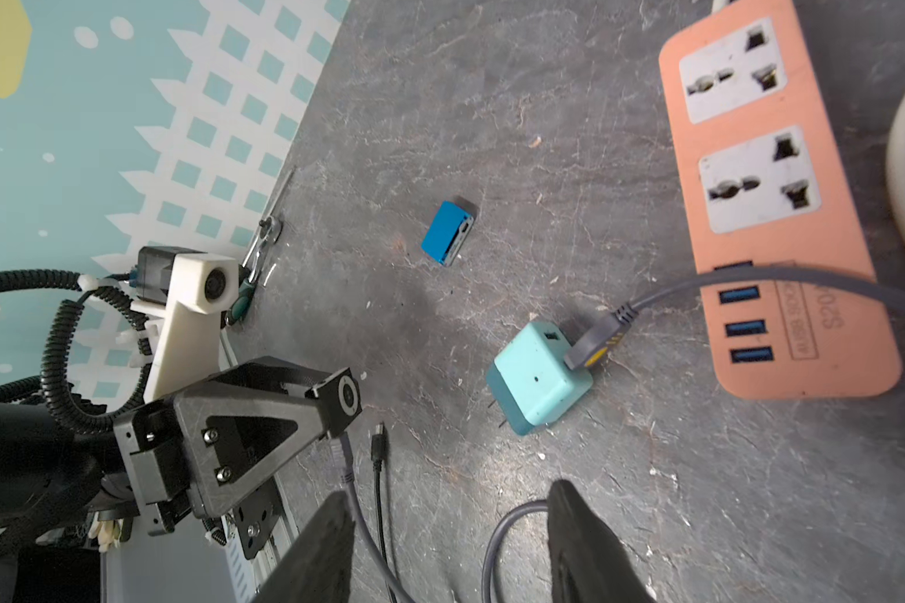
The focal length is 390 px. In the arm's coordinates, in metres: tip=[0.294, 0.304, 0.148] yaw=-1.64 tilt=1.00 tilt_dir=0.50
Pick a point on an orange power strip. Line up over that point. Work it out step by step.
Orange power strip: at (801, 341)
Where the gripper would land: (622, 482)
Gap right in the picture ≈ 0.079 m
Gap up in the picture ≈ 0.051 m
Picture right, in the arm's axes = (cos(yaw), sin(yaw)) = (cos(-1.64), sin(-1.64)) = (-0.069, -0.998)
Picture up, in the arm's axes = (-sin(yaw), cos(yaw)) = (0.998, -0.069)
Move = gap right × picture right + gap up × picture up = 0.079 × (-0.069, -0.998) + 0.051 × (0.998, -0.069) = (0.045, -0.082) m
New position = tip + move = (0.294, 0.304) + (0.045, -0.082) = (0.339, 0.222) m
Length of the move = √(0.045² + (-0.082)²) = 0.094 m
Already lined up (within 0.02 m)? 0.094 ≥ 0.02, so no
